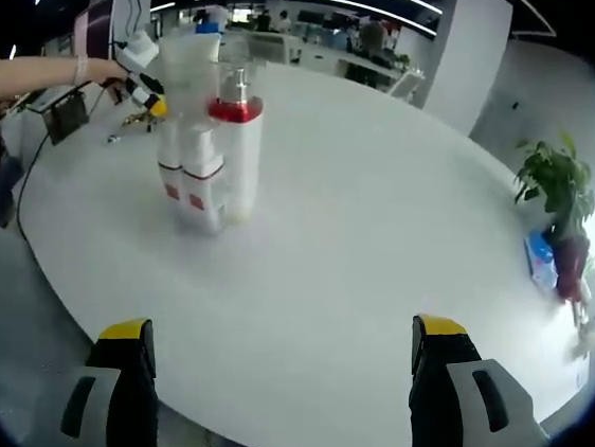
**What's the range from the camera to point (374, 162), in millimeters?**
383

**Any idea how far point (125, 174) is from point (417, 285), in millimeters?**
423

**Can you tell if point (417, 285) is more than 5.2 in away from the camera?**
Yes.

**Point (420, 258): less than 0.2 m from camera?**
No.

